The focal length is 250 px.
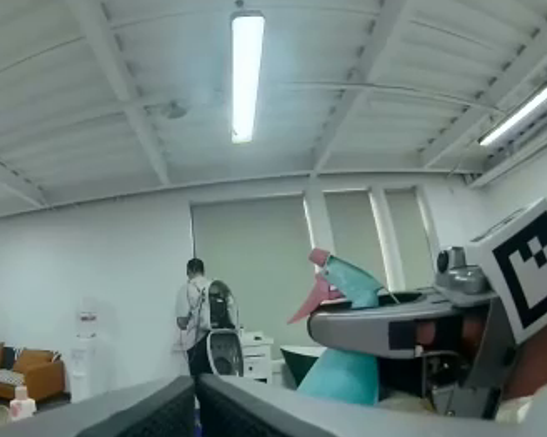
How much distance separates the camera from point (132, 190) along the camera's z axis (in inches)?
108.01

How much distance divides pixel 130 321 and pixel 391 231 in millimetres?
3483

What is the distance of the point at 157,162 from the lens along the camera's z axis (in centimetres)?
238.3

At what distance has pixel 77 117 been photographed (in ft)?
5.45

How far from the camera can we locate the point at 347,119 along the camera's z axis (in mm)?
2441

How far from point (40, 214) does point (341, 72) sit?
3.96 meters

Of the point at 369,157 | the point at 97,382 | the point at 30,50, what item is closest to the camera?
the point at 30,50

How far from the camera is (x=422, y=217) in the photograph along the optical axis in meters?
3.74

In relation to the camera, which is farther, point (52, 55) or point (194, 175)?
point (194, 175)

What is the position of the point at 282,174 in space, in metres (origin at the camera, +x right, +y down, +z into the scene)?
(0.123, -0.548, 3.216)

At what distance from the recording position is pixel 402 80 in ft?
7.39

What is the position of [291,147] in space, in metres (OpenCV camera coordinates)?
(0.225, -0.835, 3.047)

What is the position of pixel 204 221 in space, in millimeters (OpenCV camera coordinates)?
(-859, 24, 3101)

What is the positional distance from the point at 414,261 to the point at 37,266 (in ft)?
16.84

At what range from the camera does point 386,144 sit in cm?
328.9

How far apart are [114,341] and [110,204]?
176.9 centimetres

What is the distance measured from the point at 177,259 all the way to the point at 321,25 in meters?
2.63

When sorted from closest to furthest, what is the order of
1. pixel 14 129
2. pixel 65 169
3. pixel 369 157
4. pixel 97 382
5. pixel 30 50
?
pixel 30 50
pixel 14 129
pixel 97 382
pixel 65 169
pixel 369 157

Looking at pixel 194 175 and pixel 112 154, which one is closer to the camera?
pixel 112 154

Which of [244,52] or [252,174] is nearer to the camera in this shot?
[244,52]

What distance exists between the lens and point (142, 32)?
1290 millimetres

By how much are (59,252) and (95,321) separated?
1.11m

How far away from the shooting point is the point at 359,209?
3.57 meters
